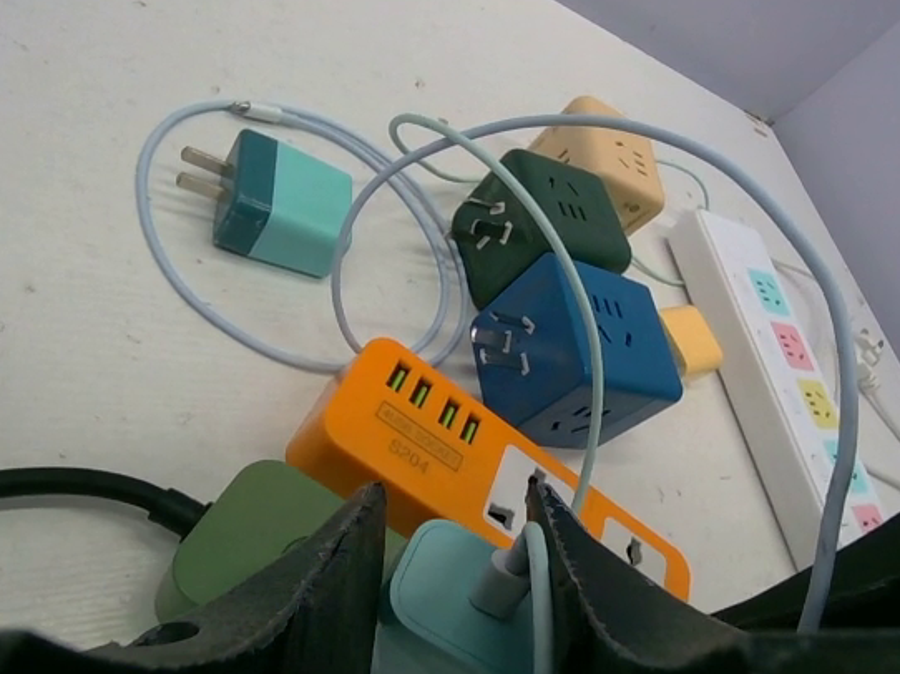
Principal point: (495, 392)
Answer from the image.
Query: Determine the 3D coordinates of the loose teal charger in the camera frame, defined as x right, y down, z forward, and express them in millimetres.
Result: (-75, -64, 224)
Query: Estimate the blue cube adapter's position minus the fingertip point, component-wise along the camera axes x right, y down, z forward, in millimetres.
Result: (38, -35, 87)
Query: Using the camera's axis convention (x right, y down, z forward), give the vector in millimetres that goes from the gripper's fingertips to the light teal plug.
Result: (0, 21, -23)
